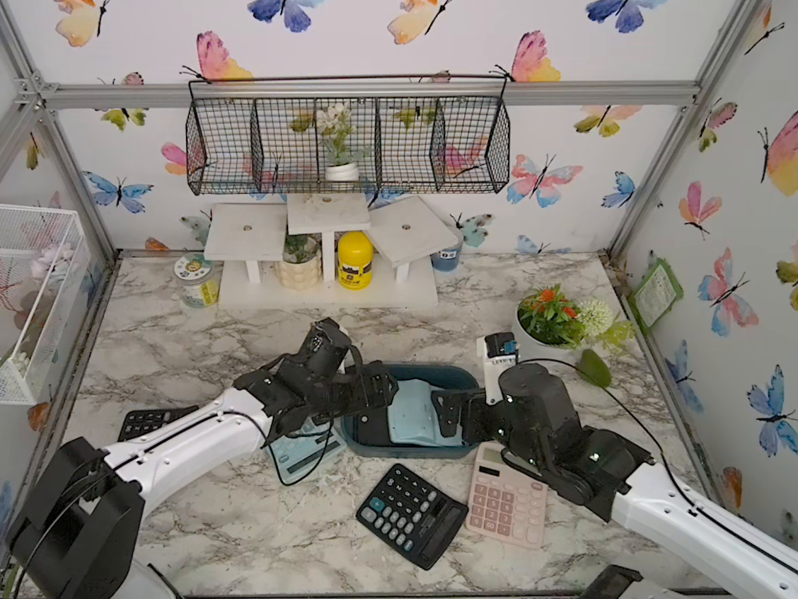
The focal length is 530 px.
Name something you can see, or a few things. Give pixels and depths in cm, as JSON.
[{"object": "pink calculator", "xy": [505, 503], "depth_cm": 85.6}, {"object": "cream bumpy plant pot", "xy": [301, 261], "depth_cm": 112.4}, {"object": "yellow plastic jar", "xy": [355, 248], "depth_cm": 107.7}, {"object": "blue can", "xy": [443, 260], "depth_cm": 117.9}, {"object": "sunflower seed can", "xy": [198, 277], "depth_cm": 107.7}, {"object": "black calculator front", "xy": [414, 516], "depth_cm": 83.4}]
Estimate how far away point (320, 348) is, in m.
0.648
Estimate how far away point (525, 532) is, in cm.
83.1
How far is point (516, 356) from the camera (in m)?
0.678
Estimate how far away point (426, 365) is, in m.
1.048
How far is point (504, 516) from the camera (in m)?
0.844
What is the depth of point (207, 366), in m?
1.043
